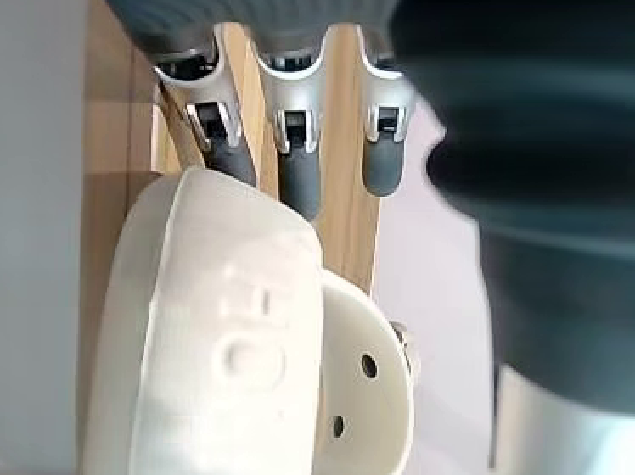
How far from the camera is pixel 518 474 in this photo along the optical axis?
67mm

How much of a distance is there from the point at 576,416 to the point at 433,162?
35 mm

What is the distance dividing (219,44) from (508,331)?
0.257 ft

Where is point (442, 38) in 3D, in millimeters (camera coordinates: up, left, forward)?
(18, -11, 48)

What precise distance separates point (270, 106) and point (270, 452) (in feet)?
0.312

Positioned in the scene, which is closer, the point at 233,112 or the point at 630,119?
the point at 630,119

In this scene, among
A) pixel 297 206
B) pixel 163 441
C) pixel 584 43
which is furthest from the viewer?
pixel 297 206

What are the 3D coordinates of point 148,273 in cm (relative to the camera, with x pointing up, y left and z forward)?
(-0.6, 2.6, 7.9)

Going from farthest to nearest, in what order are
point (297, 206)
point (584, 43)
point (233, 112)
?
point (297, 206)
point (233, 112)
point (584, 43)

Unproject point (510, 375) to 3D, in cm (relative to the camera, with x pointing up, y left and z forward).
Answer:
(-1.8, -2.4, 6.4)

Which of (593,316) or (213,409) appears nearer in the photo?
(593,316)

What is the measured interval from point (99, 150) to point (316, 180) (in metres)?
0.079

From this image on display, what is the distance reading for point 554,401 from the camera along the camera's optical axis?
0.192ft

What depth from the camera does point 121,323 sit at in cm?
7.9

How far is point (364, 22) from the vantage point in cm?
6.7

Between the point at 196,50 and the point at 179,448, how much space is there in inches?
2.87

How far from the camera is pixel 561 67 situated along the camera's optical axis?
4.3 cm

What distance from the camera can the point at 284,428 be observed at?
0.087 metres

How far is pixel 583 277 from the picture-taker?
0.050 metres

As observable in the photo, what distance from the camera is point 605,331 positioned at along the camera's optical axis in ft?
0.169

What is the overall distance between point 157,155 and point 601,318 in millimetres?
95

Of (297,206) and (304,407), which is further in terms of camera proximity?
(297,206)

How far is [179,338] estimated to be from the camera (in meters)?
0.079
